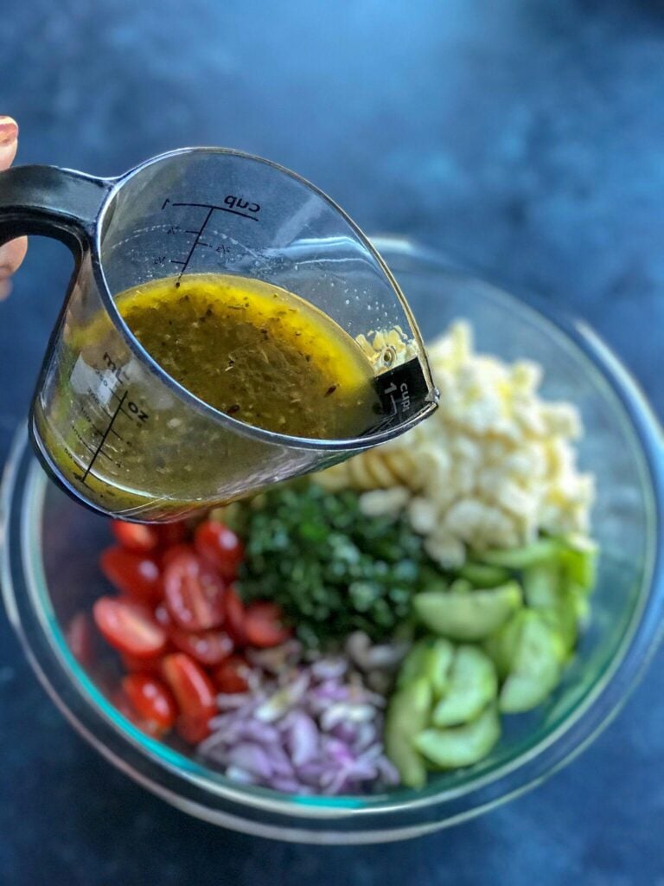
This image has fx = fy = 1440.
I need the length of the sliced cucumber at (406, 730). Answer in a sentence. Measured along its longest side, the sliced cucumber at (406, 730) is about 4.2 centimeters.
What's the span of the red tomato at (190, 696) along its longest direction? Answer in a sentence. A ruler laid along the red tomato at (190, 696) would read about 3.6 centimeters.
